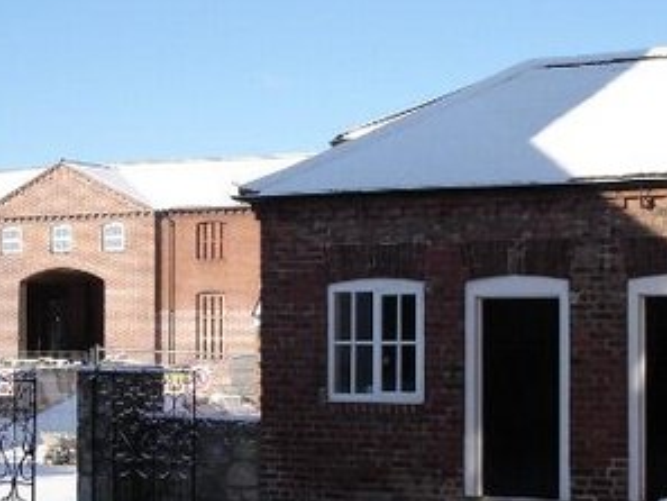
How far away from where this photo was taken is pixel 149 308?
49.0m

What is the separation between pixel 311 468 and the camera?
49.7 ft

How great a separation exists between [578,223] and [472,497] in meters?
2.98

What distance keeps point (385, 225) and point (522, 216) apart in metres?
1.49

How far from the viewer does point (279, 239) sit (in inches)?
608

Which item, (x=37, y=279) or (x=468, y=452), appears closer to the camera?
(x=468, y=452)

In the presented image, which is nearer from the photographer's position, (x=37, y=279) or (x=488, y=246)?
(x=488, y=246)

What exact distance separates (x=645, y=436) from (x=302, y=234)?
13.8 feet

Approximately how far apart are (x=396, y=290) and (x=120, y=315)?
117 feet

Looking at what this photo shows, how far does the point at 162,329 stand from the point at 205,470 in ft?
111

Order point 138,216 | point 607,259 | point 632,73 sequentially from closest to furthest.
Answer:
point 607,259
point 632,73
point 138,216

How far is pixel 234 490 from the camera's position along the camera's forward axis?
51.2 ft

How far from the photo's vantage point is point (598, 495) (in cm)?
1392

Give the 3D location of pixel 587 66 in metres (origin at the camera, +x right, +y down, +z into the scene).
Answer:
(3.09, -2.24, 17.36)

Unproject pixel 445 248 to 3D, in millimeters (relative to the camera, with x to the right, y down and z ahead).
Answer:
(1158, -23, 14671)

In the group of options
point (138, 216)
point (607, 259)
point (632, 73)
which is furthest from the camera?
point (138, 216)

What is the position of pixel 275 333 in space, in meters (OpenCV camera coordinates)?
(-0.63, 0.90, 15.39)

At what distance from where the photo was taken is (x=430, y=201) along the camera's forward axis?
48.3 feet

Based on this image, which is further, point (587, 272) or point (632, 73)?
point (632, 73)

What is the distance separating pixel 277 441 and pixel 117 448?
6.23 ft

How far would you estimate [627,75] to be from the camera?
16718mm

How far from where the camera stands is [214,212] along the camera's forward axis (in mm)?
48610

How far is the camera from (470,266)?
1453 cm
